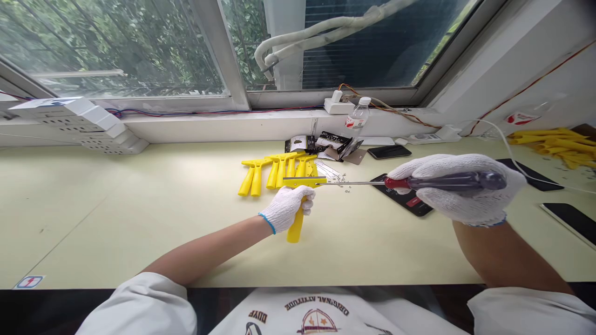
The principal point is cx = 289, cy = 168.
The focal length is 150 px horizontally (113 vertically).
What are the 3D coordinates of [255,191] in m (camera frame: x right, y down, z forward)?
(-0.102, 0.093, 0.445)

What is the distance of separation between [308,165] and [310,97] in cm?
36.1

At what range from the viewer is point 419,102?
59.9 centimetres

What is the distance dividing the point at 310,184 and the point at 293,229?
13.5 centimetres

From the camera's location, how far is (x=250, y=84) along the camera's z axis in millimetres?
1035

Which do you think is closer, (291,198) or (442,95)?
(291,198)

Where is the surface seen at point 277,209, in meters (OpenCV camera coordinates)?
(-0.023, 0.100, 0.272)

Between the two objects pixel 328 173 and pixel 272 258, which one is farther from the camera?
pixel 328 173

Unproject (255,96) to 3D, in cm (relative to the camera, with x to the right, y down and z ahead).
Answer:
(-13.1, -36.7, 57.3)

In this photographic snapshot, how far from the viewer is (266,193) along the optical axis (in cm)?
45.7

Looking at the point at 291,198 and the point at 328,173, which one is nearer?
the point at 291,198

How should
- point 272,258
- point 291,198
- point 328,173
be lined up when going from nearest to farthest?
point 291,198
point 272,258
point 328,173

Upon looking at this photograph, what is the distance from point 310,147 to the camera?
552mm

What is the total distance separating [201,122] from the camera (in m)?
0.550

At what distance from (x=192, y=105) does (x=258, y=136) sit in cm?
29.1

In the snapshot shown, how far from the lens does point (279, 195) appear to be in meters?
0.301

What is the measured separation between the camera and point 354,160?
1.805ft

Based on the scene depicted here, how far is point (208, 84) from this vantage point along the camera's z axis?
513 millimetres

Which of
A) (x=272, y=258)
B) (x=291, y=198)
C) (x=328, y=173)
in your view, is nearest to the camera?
(x=291, y=198)

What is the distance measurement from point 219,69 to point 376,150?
752mm

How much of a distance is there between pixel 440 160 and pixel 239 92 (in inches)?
23.95

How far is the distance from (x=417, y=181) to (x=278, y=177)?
353 mm

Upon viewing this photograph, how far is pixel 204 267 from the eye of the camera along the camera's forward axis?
10.59 inches
